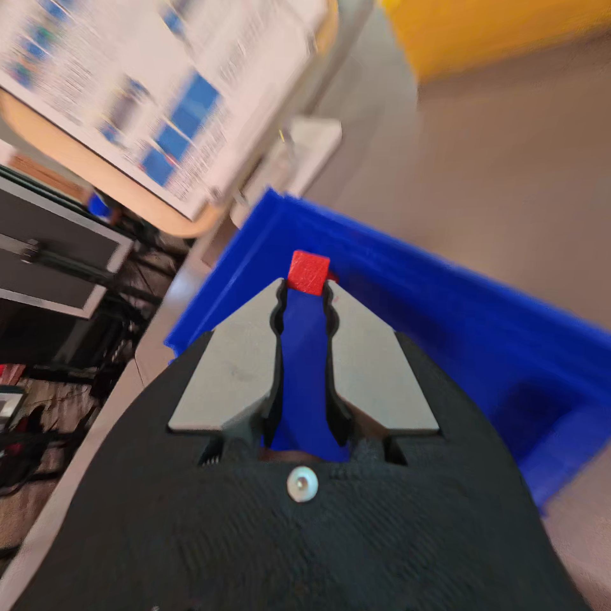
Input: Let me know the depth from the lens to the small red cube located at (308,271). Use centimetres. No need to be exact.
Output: 14 cm
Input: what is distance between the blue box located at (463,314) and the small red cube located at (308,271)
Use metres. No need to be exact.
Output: 0.10 m
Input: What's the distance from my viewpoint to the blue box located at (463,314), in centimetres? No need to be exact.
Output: 16 cm
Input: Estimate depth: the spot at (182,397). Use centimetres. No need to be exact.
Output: 7 cm
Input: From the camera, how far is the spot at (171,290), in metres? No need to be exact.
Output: 0.60 m
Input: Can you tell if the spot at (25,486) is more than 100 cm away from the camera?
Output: yes
